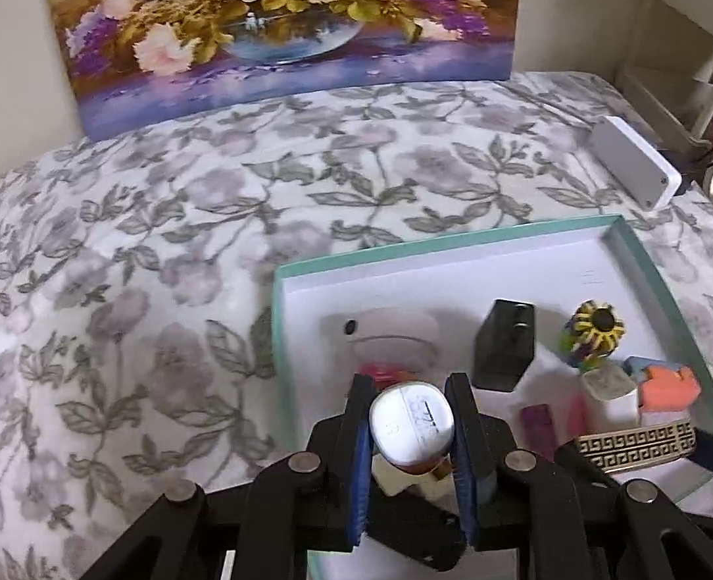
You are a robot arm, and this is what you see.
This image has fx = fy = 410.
At what distance from the camera does pixel [360, 254] appear? Measure in inches. Roughly is fine. Spell it out. eleven inches
Camera distance of pixel [385, 542]? Measure in inches. Roughly is fine. Spell it out. seven inches
Determine whether pixel [333, 47] is positioned farther from the camera than pixel [675, 263]. yes
Find the distance between pixel [399, 302] and the camera. Measure in inches. Roughly is fine. Spell it out. twelve inches
Find the distance between pixel [594, 347] and the camera. Measure in inches. Roughly is fine. Spell it out. nine inches
Depth of pixel [413, 67] from the viewer? Measure in inches. Roughly is fine. Spell it out. eighteen inches
